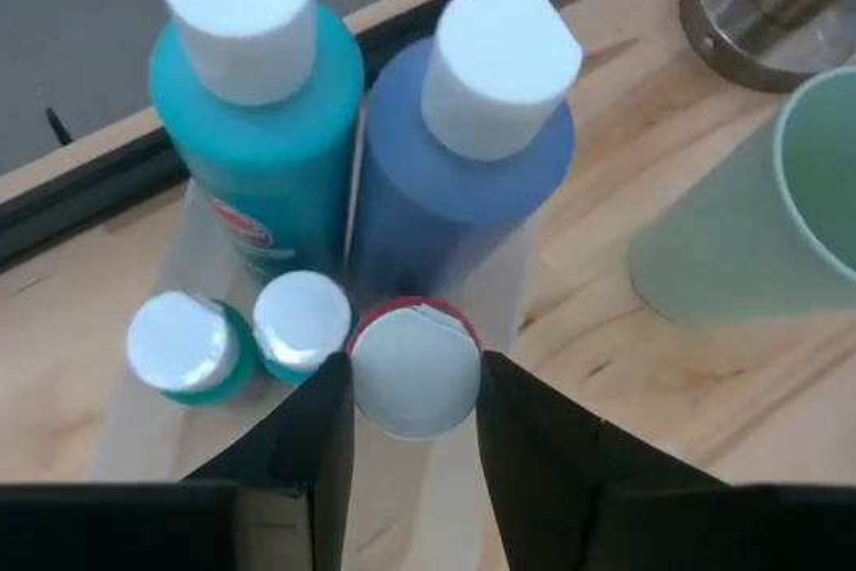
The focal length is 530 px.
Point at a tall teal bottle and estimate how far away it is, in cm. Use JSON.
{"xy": [258, 62], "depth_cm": 10.1}
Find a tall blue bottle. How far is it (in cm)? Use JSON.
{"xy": [470, 144], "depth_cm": 10.8}
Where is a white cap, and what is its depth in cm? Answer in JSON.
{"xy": [505, 62], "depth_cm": 9.6}
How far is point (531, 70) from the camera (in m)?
0.097
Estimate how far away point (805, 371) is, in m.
0.257
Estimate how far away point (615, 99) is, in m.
0.286
